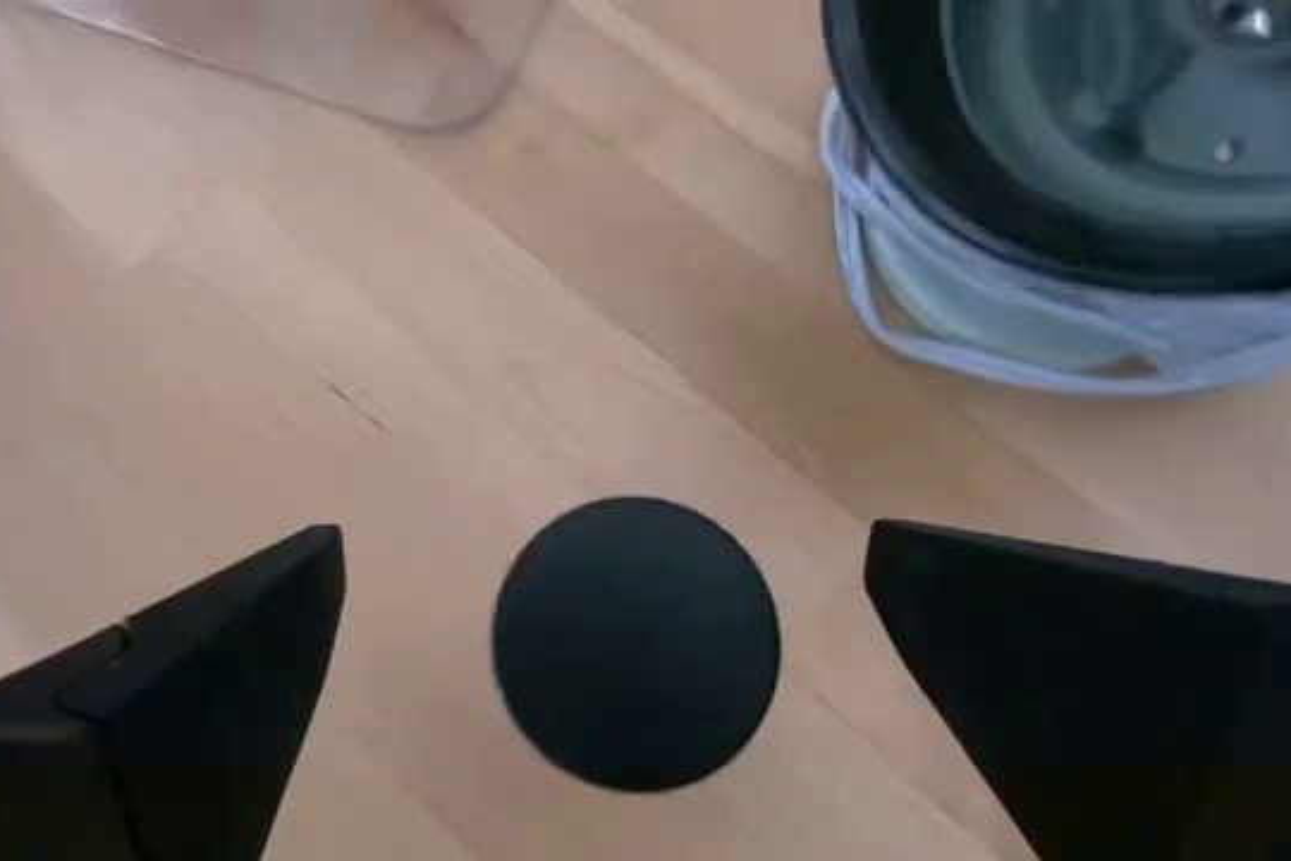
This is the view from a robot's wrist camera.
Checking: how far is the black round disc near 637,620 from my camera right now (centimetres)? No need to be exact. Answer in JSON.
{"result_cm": 12}

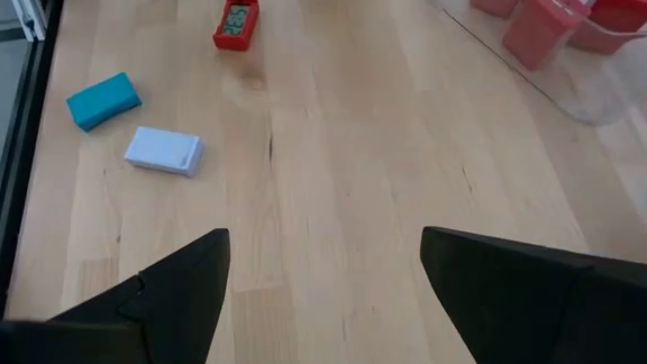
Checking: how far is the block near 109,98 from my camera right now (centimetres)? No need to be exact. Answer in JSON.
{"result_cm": 35}

